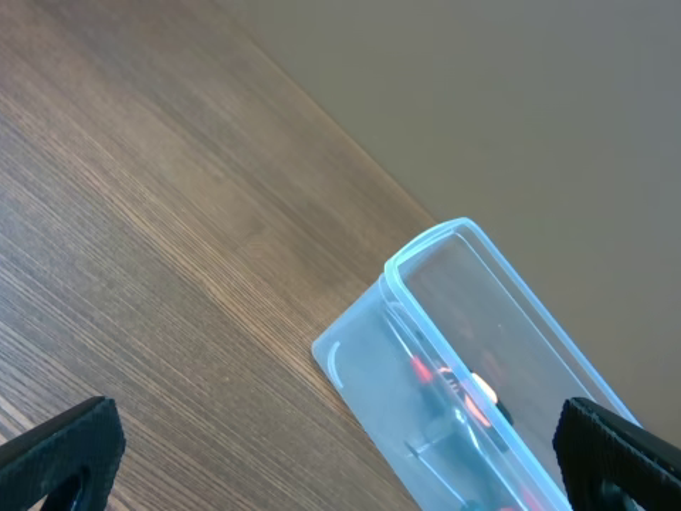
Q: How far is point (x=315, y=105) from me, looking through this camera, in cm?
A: Its depth is about 60.2 centimeters.
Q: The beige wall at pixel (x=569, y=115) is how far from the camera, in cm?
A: Roughly 52.7 centimeters.
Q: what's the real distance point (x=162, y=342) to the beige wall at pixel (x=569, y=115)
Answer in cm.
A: About 50.0 centimeters, straight-line.
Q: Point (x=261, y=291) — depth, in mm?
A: Maybe 332 millimeters.
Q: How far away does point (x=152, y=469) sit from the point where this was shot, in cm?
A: Estimated at 21.5 centimeters.
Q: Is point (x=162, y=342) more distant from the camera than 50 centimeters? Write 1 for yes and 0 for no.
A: 0
